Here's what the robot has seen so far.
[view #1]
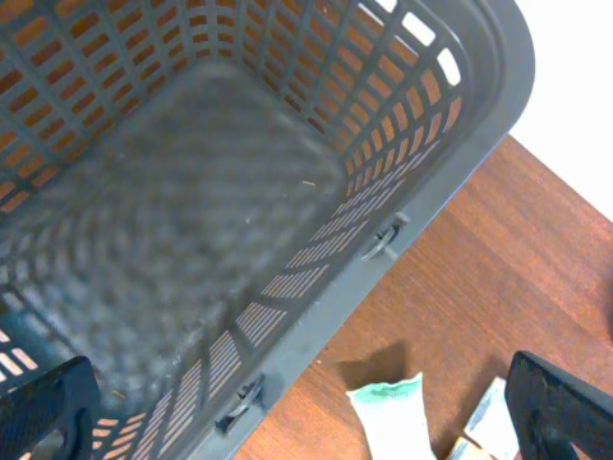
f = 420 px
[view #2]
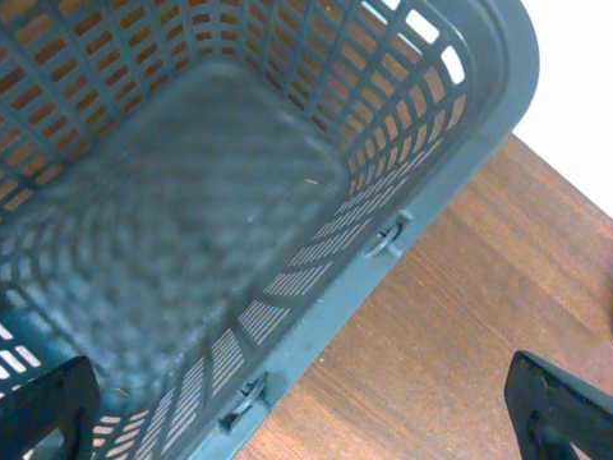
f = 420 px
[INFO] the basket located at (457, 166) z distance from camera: 20.5 cm
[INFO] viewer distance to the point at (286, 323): 20.1 cm
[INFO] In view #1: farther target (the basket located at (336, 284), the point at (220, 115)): the point at (220, 115)
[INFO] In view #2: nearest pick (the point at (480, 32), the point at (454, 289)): the point at (480, 32)
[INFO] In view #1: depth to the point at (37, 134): 36.3 cm
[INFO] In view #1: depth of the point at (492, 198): 53.7 cm
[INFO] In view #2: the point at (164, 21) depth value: 39.3 cm
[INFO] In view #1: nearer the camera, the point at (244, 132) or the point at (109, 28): the point at (109, 28)
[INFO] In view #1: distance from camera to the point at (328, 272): 21.4 cm
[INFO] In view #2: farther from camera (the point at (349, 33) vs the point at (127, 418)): the point at (127, 418)
